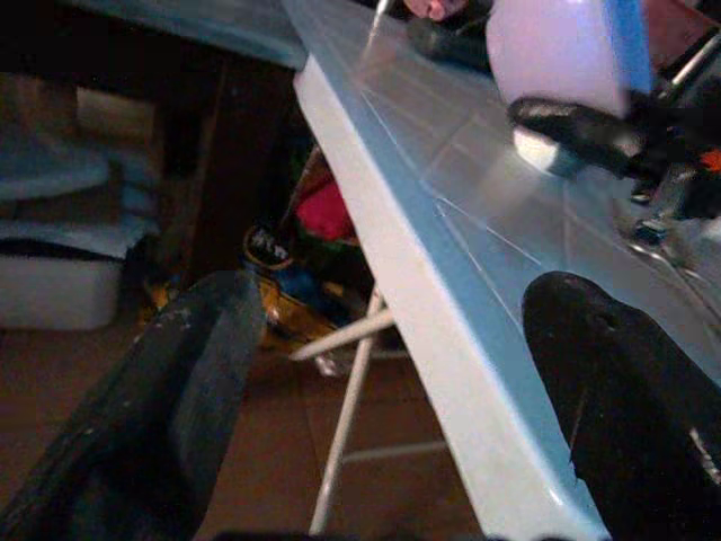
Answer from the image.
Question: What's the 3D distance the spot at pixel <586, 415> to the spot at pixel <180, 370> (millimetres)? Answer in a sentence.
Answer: The vector from the spot at pixel <586, 415> to the spot at pixel <180, 370> has a length of 64 millimeters.

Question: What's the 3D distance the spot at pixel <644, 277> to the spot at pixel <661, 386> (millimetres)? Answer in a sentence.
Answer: The vector from the spot at pixel <644, 277> to the spot at pixel <661, 386> has a length of 308 millimeters.

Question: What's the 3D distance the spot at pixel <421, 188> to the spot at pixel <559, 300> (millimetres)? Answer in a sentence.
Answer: The vector from the spot at pixel <421, 188> to the spot at pixel <559, 300> has a length of 207 millimeters.

